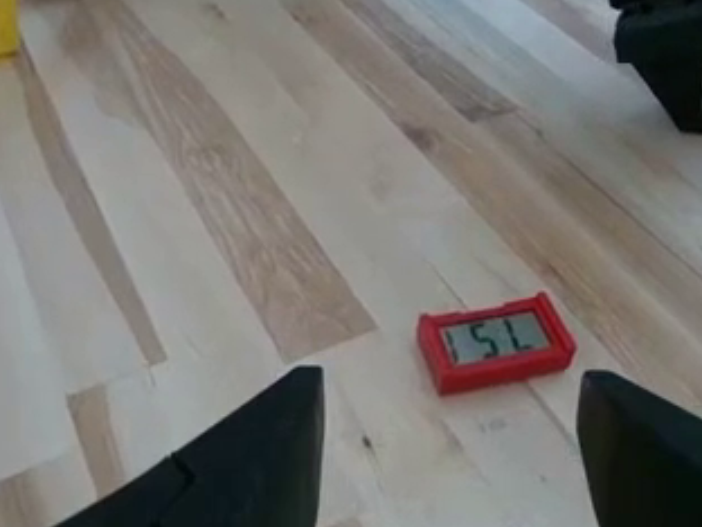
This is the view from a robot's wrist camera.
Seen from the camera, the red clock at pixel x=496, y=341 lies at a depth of 31 centimeters.
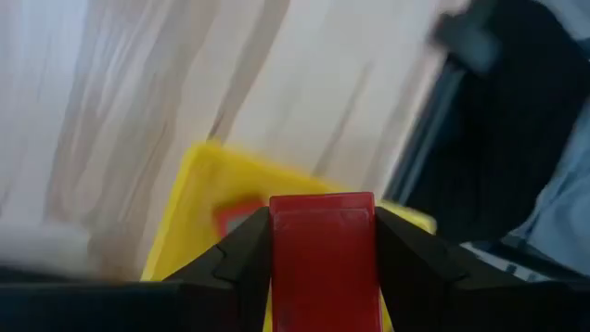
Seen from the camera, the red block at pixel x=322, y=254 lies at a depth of 9 centimeters.
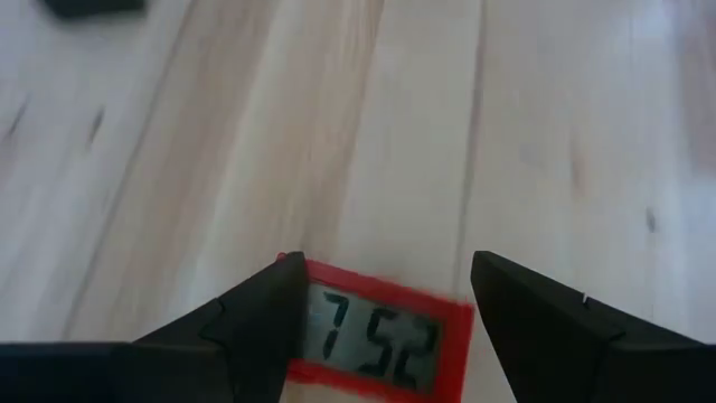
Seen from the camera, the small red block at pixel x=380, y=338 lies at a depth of 10 centimeters.
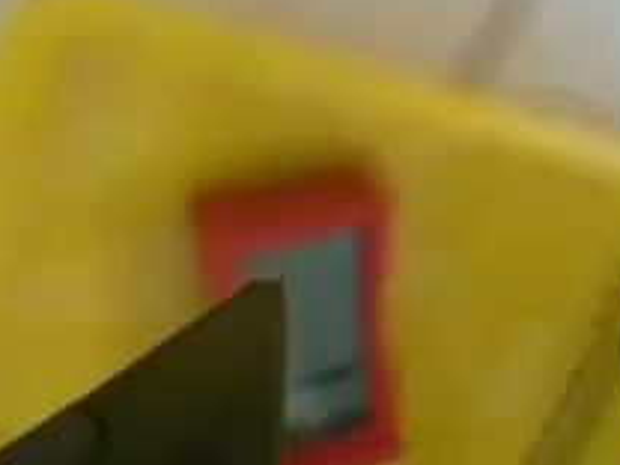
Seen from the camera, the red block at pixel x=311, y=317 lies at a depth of 18 centimeters.
